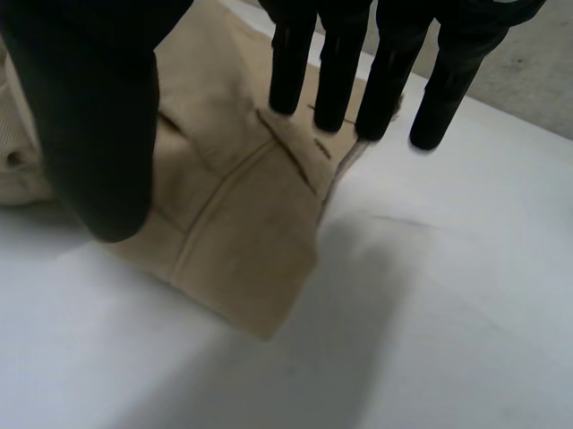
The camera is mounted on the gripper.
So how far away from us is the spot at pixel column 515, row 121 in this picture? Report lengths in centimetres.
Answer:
Looking through the camera, the spot at pixel column 515, row 121 is about 55.6 centimetres away.
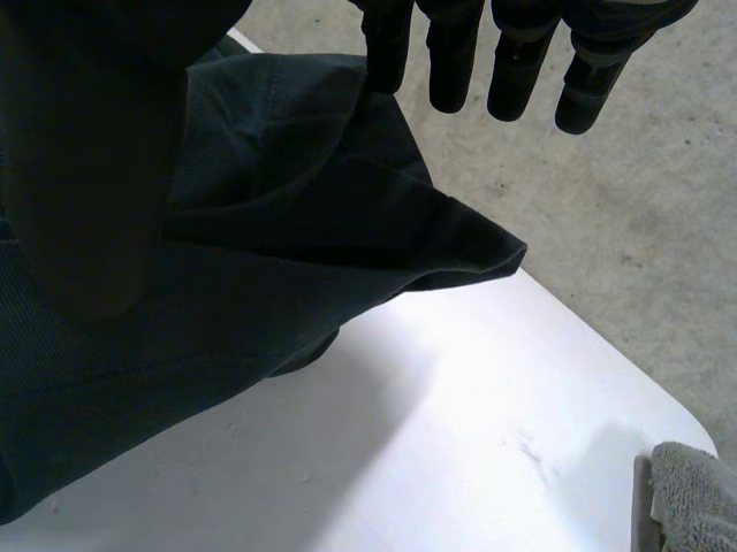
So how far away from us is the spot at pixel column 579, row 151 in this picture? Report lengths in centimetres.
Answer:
Looking through the camera, the spot at pixel column 579, row 151 is about 62.6 centimetres away.
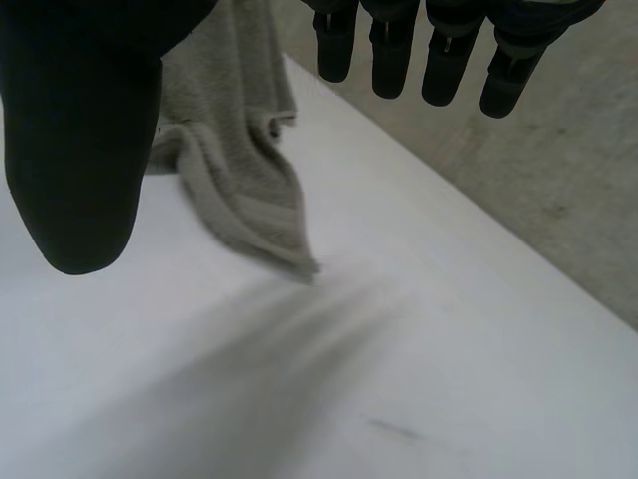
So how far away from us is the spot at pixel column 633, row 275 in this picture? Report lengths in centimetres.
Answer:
Looking through the camera, the spot at pixel column 633, row 275 is about 57.3 centimetres away.
